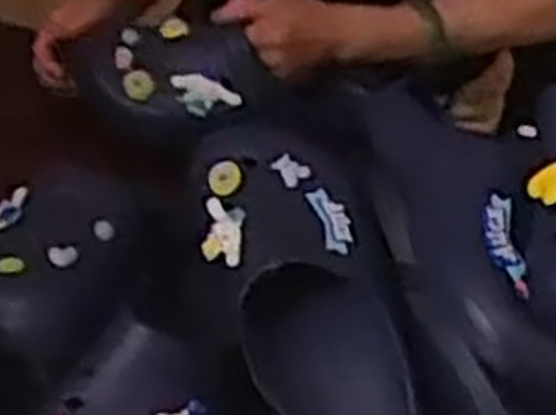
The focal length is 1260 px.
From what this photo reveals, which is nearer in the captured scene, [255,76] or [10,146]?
[10,146]

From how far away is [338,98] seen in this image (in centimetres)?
113.0

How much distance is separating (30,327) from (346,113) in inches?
15.78

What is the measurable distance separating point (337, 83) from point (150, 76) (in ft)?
0.554

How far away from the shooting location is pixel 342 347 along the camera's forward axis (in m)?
0.853

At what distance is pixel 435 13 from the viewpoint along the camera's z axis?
1.167 m

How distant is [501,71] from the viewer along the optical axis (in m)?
1.275

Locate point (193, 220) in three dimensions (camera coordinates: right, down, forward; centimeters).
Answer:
(-6.1, 0.9, 90.9)

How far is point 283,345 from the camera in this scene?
2.780 ft

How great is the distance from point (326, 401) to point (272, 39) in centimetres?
35.7

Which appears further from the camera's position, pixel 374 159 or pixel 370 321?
pixel 374 159

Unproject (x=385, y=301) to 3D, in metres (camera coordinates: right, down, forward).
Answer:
(0.074, 0.065, 0.864)

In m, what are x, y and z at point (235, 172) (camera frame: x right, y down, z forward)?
(-0.030, -0.025, 0.911)

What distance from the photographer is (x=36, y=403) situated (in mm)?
817

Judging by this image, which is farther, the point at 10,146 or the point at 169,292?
the point at 10,146

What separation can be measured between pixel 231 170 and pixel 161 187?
0.202ft

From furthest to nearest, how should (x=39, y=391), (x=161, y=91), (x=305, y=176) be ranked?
(x=161, y=91) > (x=305, y=176) > (x=39, y=391)

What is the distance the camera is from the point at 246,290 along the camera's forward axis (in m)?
0.836

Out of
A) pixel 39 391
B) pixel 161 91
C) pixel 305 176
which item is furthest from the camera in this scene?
pixel 161 91

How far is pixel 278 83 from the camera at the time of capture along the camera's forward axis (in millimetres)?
1091

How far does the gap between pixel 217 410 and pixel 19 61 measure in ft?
1.622

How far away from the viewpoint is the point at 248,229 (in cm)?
88.4

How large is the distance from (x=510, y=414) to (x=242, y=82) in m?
0.381
